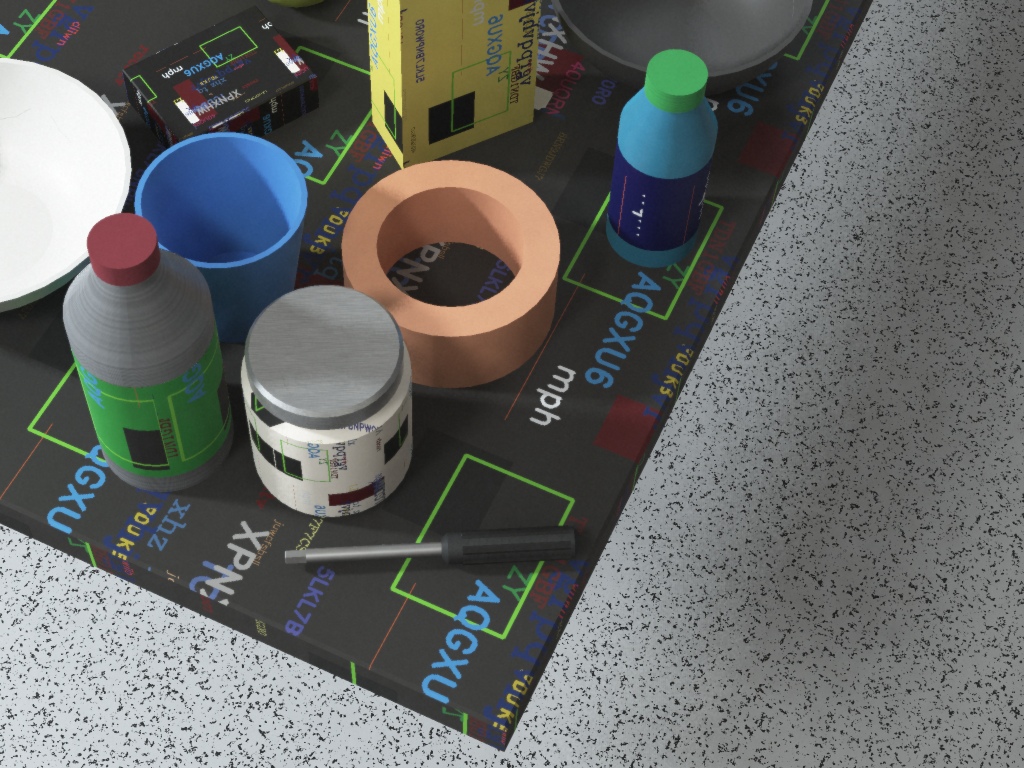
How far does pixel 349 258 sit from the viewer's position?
3.097ft

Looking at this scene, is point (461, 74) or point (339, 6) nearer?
point (461, 74)

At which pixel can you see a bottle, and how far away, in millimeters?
(148, 358), 826 millimeters

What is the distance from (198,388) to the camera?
0.86 m

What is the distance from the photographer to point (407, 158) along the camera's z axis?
40.44 inches

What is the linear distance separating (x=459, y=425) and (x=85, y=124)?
26.4cm

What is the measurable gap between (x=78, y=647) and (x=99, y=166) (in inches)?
30.44

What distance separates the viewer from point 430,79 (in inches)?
38.67

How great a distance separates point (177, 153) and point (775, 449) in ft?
3.22

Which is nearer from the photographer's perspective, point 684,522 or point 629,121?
point 629,121

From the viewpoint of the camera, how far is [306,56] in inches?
42.46

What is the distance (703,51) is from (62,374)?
412 millimetres

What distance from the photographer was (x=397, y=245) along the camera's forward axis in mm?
992

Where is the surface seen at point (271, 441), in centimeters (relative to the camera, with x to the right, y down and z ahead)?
(-11.2, 2.7, 86.7)

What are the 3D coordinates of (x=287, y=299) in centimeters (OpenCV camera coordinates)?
(-10.5, -3.9, 87.0)

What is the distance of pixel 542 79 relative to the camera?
107.6cm

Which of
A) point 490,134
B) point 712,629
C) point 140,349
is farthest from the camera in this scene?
point 712,629

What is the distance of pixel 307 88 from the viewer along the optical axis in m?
1.04
